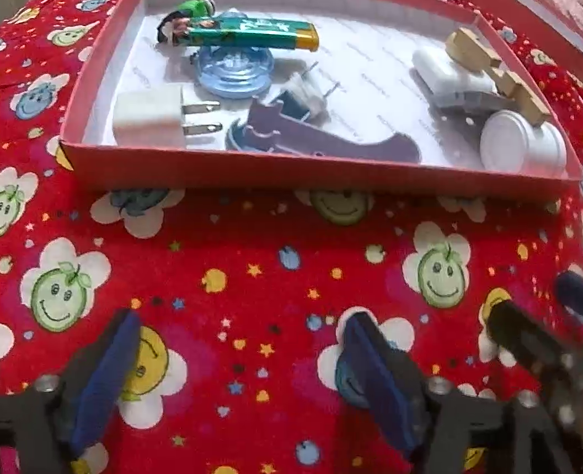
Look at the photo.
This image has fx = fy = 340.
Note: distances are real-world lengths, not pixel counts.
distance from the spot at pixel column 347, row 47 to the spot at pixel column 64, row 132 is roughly 17.8 cm
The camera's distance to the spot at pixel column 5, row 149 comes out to 12.6 cm.
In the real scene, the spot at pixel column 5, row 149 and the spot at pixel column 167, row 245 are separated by 11.2 cm, point to point.
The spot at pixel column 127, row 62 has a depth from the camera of 16.1 cm.
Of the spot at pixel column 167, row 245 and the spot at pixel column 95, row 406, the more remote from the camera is the spot at pixel column 167, row 245.
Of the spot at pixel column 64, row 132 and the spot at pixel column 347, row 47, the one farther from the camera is the spot at pixel column 347, row 47.
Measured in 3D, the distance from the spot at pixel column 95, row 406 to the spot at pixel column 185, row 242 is 7.3 cm.
